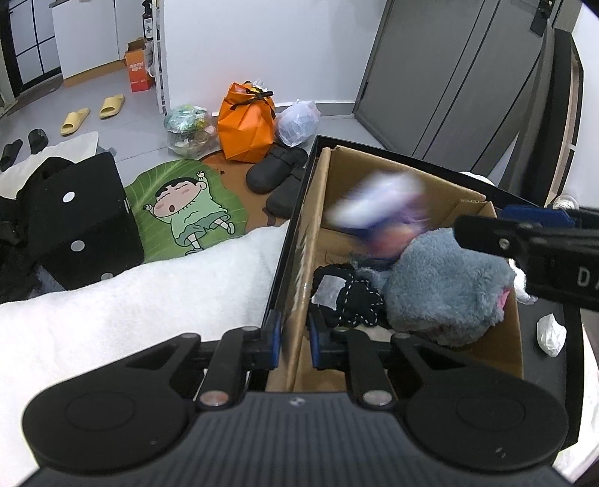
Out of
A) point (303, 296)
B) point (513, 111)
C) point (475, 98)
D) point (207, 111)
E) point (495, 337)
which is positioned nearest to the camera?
point (303, 296)

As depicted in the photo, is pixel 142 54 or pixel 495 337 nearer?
pixel 495 337

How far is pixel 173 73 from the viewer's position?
0.791 meters

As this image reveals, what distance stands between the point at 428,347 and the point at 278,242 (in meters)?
0.193

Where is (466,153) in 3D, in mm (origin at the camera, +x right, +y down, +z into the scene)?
(629, -355, 845)

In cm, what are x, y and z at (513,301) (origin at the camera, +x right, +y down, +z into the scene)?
(15.1, 3.6, 14.7)

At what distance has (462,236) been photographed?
0.114 meters

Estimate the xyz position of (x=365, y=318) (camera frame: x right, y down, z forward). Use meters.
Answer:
(0.049, 0.049, 0.187)

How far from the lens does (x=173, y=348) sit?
86 mm

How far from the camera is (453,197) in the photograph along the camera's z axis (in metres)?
0.206

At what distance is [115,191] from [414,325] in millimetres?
664

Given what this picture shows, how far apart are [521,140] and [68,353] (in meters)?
0.665

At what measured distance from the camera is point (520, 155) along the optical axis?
347 mm

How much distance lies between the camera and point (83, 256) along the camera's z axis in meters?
0.520

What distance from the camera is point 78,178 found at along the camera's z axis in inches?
21.53

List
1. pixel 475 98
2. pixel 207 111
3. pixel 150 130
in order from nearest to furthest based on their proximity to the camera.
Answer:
pixel 475 98
pixel 207 111
pixel 150 130

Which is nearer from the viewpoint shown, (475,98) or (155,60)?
(475,98)

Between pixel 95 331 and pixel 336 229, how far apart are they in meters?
0.235

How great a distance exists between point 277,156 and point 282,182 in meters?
0.098

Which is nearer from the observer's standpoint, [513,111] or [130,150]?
[513,111]

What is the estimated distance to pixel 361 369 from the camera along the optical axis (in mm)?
72

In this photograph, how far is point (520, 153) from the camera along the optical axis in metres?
0.346

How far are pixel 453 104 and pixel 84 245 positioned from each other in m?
1.225
